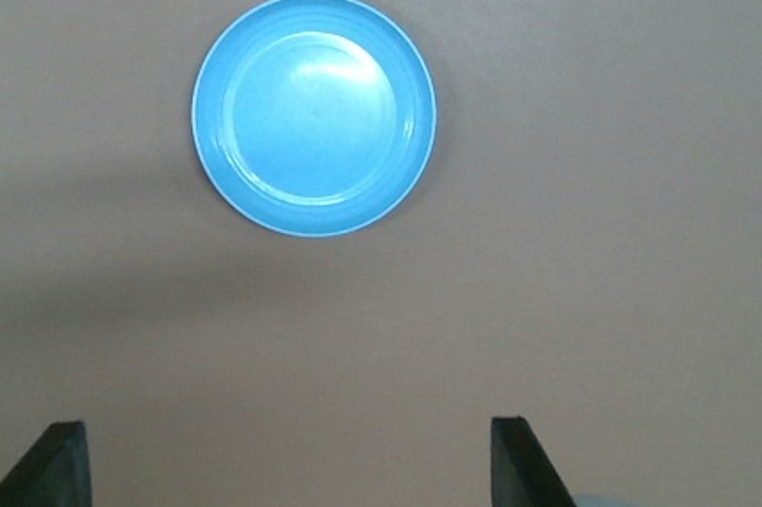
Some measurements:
For the jaws to point directly at the blue plate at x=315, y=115, the camera frame direction is up.
Measured from the camera, the blue plate is 22.5 inches away.
